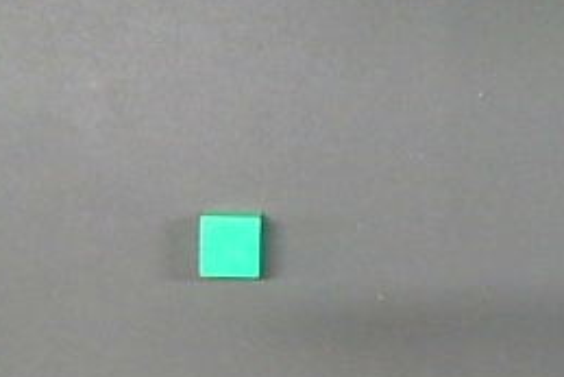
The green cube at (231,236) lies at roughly 19.7 in from the camera.
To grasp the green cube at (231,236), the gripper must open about 1.4 in.
